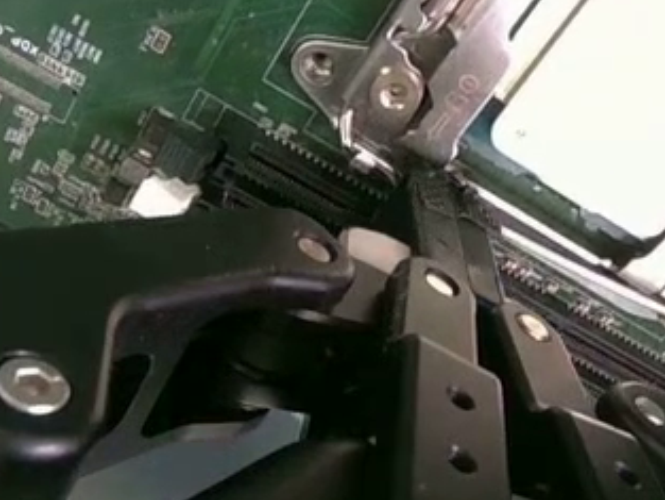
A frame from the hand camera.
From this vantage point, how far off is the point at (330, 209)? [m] 0.158 m
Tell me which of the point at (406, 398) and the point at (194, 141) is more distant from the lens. the point at (194, 141)
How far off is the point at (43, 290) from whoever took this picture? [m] 0.081 m
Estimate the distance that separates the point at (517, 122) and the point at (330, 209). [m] 0.039 m
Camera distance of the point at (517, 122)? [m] 0.139 m
